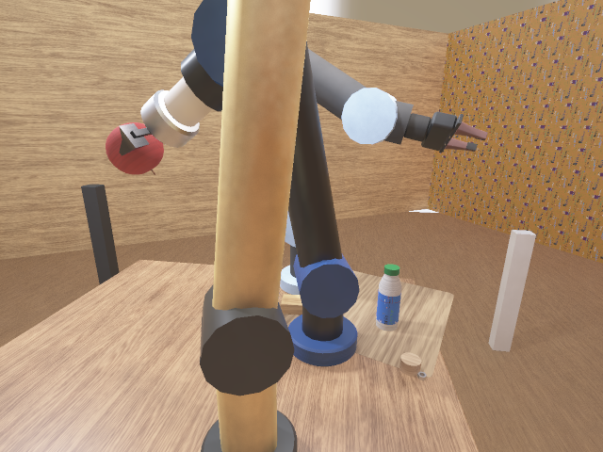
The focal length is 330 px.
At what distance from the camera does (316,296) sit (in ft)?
1.809

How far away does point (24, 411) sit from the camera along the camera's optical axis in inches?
19.37

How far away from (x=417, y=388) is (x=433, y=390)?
25mm

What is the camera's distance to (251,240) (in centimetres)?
30.0

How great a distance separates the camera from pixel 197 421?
477mm

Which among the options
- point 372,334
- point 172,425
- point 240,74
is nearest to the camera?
point 240,74

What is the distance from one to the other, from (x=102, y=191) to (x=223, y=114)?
1653 millimetres

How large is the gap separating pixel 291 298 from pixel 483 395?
145.5 cm

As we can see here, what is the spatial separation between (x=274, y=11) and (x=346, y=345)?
1.687ft

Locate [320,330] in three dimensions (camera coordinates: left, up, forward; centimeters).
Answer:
(-3.5, -18.6, 59.2)

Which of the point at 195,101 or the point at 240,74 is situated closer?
the point at 240,74

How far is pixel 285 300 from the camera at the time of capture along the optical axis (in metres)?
0.753

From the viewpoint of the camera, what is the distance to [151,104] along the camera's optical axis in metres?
0.436

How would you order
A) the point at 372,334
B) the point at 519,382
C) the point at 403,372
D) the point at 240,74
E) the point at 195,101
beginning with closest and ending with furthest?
the point at 240,74 < the point at 195,101 < the point at 403,372 < the point at 372,334 < the point at 519,382

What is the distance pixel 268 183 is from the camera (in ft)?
0.948

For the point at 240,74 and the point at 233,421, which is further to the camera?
the point at 233,421

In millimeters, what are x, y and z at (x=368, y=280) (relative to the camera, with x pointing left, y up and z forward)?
(-186, -149, 914)

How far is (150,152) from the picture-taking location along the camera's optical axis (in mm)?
487

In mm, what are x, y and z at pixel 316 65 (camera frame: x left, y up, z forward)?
(-30, 330, 681)

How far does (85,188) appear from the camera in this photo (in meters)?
1.620

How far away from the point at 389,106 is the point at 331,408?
20.71 inches

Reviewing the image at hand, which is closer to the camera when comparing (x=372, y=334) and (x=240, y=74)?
(x=240, y=74)

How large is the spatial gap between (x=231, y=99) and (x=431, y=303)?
70.3cm
